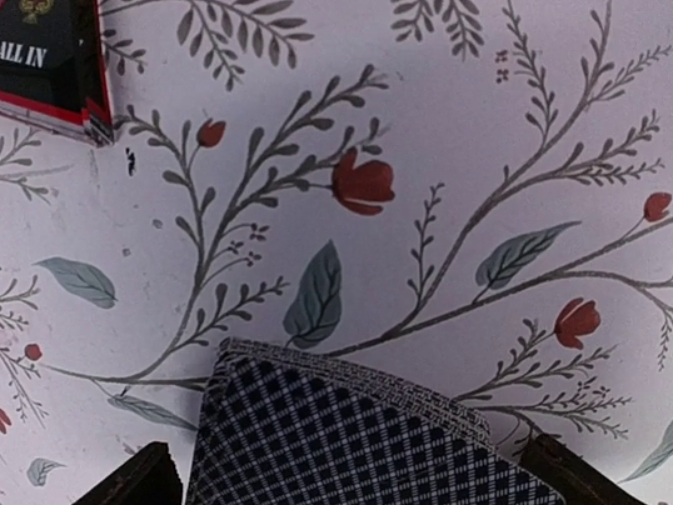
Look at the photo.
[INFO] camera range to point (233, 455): 7 cm.
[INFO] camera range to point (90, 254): 9 cm.
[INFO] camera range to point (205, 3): 8 cm.
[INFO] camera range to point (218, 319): 9 cm.
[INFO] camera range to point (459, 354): 9 cm.
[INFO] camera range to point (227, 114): 8 cm.
